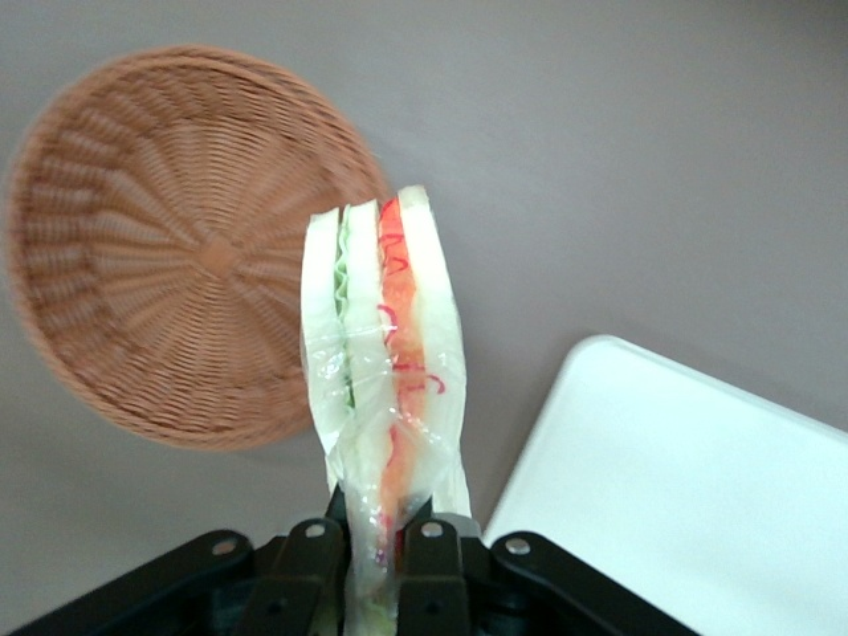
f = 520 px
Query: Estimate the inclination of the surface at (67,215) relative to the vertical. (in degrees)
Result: 35 deg
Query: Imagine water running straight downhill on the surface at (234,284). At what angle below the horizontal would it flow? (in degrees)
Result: 1 deg
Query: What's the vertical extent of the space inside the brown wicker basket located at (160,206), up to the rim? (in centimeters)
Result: 4.5cm
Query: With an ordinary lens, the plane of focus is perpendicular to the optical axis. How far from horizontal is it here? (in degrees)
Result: 8 deg
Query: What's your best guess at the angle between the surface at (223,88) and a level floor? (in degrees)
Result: 61 deg
